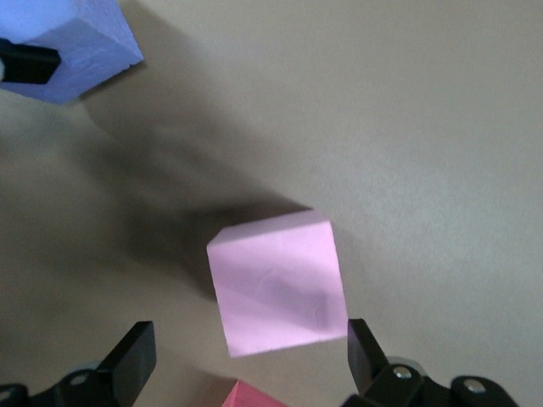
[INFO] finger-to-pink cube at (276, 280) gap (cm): 2.5
